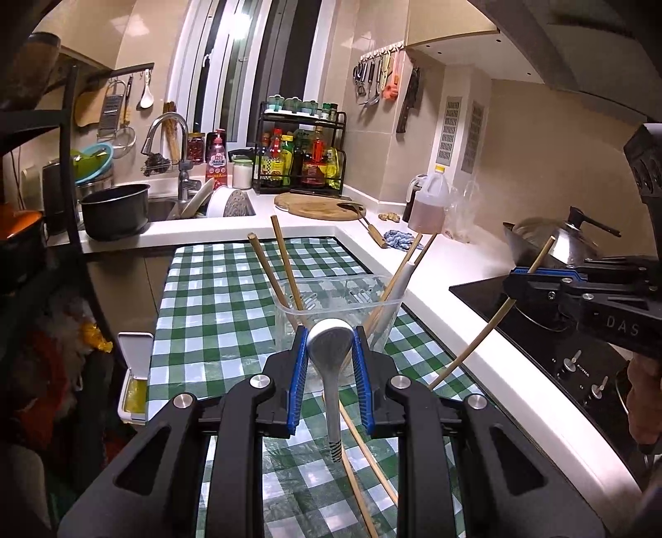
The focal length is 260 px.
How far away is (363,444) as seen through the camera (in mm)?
252

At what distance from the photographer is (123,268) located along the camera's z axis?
56.0 centimetres

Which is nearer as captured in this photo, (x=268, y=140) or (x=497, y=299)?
(x=497, y=299)

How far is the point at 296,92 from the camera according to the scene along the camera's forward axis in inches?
42.39

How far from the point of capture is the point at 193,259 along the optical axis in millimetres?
579

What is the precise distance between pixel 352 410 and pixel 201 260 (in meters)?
0.495

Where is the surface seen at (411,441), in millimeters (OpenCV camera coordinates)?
(21, 45, 53)

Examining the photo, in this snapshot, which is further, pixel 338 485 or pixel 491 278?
pixel 491 278

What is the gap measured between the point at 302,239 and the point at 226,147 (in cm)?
76.3

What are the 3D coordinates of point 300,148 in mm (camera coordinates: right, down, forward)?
(-143, -556, 1080)

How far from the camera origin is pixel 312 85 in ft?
3.518

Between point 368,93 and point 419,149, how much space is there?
1.119 feet

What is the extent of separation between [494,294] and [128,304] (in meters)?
1.040

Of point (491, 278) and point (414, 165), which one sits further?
point (414, 165)

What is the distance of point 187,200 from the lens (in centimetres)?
92.2

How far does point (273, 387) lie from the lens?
0.077 m

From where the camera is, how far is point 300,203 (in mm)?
897

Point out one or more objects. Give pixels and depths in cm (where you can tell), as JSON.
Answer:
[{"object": "green checked tablecloth", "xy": [215, 298], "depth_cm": 46.2}, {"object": "white spoon", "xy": [332, 373], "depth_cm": 12.2}, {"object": "holder", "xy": [335, 306]}]
